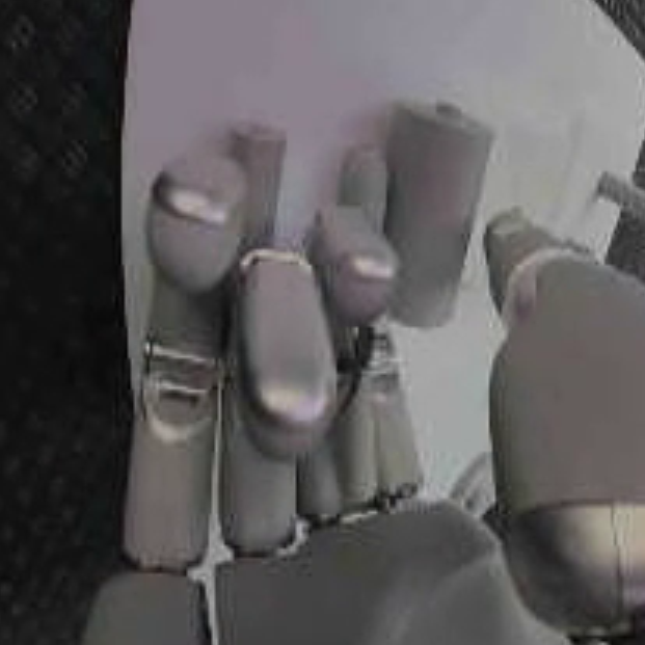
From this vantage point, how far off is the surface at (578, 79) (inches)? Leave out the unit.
7.2
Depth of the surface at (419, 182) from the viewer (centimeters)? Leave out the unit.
12.3
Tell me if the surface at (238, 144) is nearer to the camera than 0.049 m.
No.
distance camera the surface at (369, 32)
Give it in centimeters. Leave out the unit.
11.6
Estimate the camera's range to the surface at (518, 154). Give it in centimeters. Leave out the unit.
17.7
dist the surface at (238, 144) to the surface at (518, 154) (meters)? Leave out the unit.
0.139
